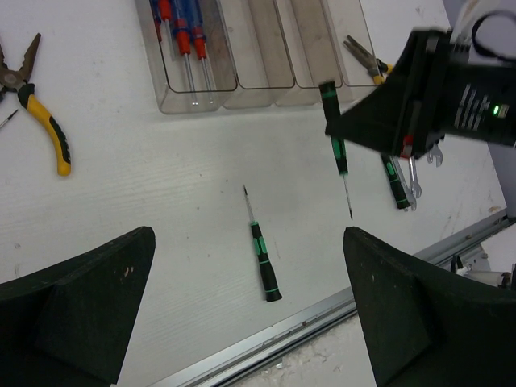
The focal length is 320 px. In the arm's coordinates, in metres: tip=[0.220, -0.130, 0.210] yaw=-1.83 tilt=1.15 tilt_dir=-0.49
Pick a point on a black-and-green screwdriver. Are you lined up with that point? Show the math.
Black-and-green screwdriver: at (272, 294)
Going straight down, the gripper lands at: (165, 249)
Offset right in the picture ≈ 0.125 m
Offset up in the picture ≈ -0.051 m
Picture right, in the arm's axes = (cos(yaw), sin(yaw)) = (cos(-1.83), sin(-1.83)) = (-0.256, -0.967)
Picture up, in the arm's axes = (-sin(yaw), cos(yaw)) = (0.967, -0.256)
Move = offset right * picture right + offset up * picture up = 0.125 * (-0.256, -0.967) + (-0.051) * (0.967, -0.256) = (-0.081, -0.108) m
Goal = tip + move = (0.220, -0.130) + (-0.081, -0.108) = (0.139, -0.238) m
Distance to move = sqrt((-0.081)^2 + (-0.108)^2) = 0.135 m
Lined up (within 0.02 m)? 0.135 >= 0.02, so no
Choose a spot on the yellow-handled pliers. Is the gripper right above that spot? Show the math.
Yellow-handled pliers: at (14, 81)
Going straight down, the gripper lands at: (165, 249)
Offset right in the picture ≈ -0.149 m
Offset up in the picture ≈ 0.154 m
Picture right, in the arm's axes = (cos(yaw), sin(yaw)) = (cos(-1.83), sin(-1.83)) = (-0.256, -0.967)
Picture up, in the arm's axes = (-sin(yaw), cos(yaw)) = (0.967, -0.256)
Move = offset right * picture right + offset up * picture up = -0.149 * (-0.256, -0.967) + 0.154 * (0.967, -0.256) = (0.187, 0.105) m
Goal = tip + move = (0.220, -0.130) + (0.187, 0.105) = (0.407, -0.025) m
Distance to move = sqrt(0.187^2 + 0.105^2) = 0.214 m
Lined up (within 0.02 m)? 0.214 >= 0.02, so no
